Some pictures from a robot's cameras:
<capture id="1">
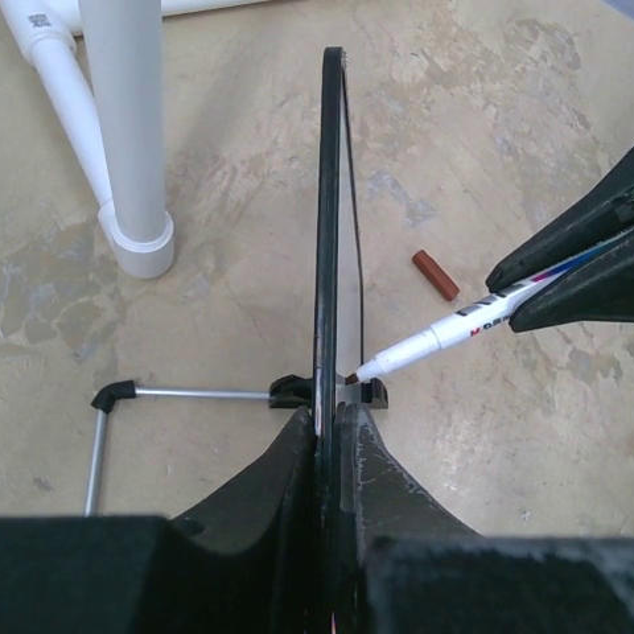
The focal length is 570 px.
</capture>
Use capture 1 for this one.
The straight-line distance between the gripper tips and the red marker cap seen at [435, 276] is 26.8 cm.
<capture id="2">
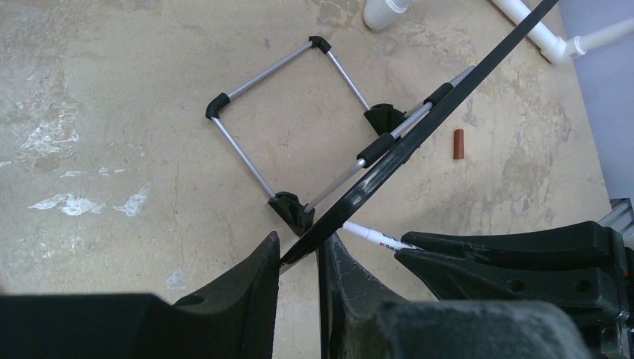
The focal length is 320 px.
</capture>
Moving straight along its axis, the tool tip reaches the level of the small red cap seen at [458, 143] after 24.1 cm.
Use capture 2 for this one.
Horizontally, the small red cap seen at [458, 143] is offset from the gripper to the right.
